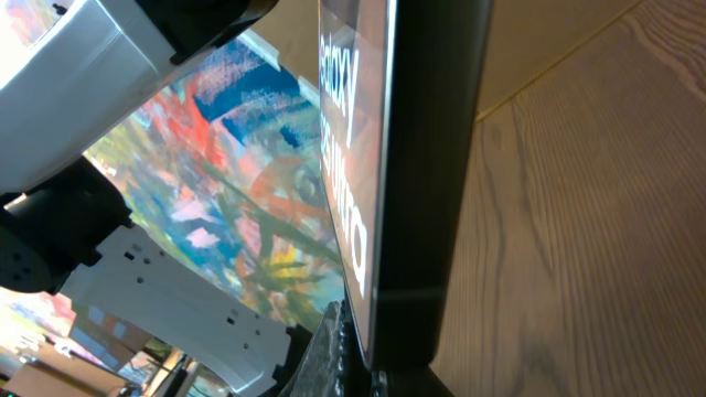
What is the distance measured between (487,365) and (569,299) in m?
0.10

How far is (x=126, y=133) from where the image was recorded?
1.06 metres

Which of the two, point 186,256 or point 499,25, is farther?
point 186,256

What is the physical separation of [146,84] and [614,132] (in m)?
0.48

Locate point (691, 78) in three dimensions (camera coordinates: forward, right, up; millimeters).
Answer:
(379, 364, 126)

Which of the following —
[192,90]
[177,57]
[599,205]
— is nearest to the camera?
[177,57]

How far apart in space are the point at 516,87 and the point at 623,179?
362 mm

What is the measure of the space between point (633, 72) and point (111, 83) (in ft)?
1.87

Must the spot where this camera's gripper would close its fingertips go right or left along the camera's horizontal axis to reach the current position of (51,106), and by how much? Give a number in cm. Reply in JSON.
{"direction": "left", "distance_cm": 17.9}

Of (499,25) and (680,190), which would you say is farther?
(499,25)

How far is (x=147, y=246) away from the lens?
324mm

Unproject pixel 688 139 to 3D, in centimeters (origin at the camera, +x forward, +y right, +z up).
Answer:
(33.7, 32.2, 5.4)

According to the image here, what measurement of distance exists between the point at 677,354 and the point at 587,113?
0.34 m

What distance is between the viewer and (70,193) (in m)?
0.29

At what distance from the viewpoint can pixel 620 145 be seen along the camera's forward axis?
1.310ft

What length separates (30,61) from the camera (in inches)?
7.77

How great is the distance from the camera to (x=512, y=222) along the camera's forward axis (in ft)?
1.53

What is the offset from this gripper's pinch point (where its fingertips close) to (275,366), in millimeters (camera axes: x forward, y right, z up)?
(255, -73, -132)

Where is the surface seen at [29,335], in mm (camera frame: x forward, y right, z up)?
(2819, -2546, -1108)

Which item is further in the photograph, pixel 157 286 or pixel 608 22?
pixel 608 22

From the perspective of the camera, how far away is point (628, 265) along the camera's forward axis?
30.9 cm

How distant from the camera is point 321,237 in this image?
1.15 meters

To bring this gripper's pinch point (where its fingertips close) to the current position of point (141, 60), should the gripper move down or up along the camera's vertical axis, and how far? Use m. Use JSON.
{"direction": "up", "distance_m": 0.107}

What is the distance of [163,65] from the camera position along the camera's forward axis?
0.616ft

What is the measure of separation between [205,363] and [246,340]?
0.04 meters

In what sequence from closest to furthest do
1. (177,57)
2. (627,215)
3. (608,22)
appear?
(177,57)
(627,215)
(608,22)

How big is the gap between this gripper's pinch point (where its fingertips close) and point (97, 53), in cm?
19.7
